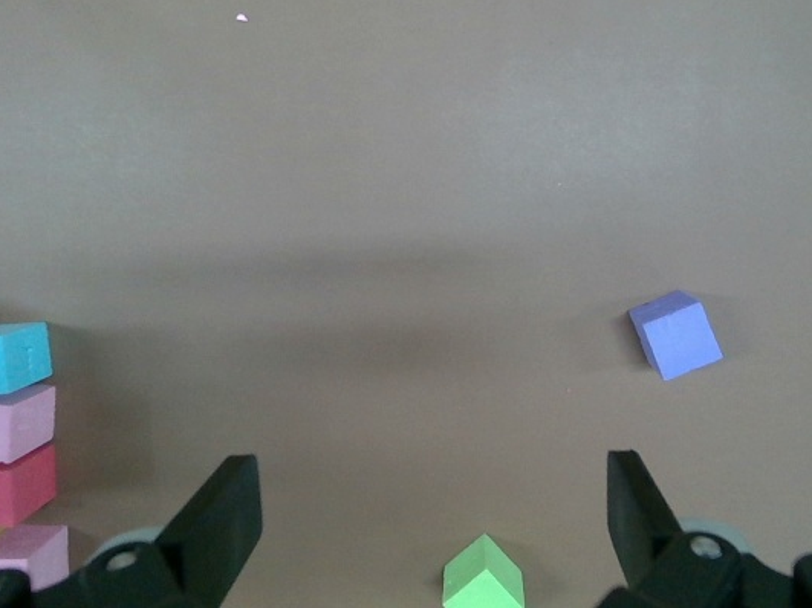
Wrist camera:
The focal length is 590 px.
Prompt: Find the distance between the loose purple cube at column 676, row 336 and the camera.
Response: 54.9 centimeters

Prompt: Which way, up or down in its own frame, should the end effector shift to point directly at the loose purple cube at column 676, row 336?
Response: Down

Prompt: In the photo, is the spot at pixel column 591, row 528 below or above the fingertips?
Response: Below

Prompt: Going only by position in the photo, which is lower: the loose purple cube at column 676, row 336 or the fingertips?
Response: The fingertips

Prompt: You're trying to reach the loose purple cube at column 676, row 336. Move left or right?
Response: Right

